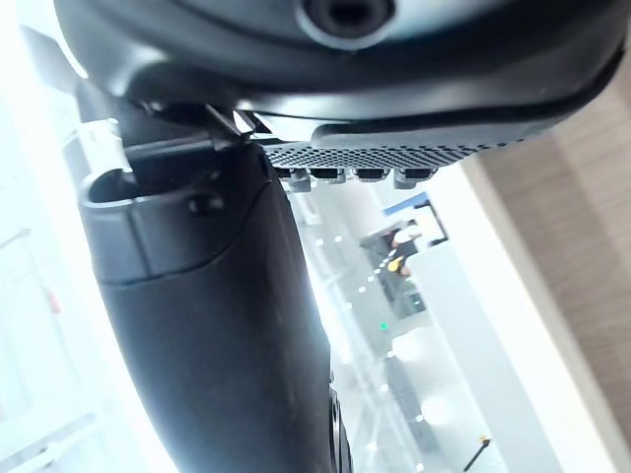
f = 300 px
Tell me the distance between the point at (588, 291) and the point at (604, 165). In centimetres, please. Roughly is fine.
Roughly 7cm.
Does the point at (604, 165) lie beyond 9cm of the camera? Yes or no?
Yes.
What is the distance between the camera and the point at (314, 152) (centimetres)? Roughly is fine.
Roughly 8cm.
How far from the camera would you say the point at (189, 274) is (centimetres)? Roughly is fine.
Roughly 6cm.
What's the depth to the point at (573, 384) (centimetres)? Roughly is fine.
Roughly 21cm.
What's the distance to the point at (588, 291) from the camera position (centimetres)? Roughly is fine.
Roughly 18cm.
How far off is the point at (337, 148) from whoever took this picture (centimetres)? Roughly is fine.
Roughly 7cm.
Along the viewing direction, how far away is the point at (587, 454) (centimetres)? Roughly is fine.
Roughly 21cm.
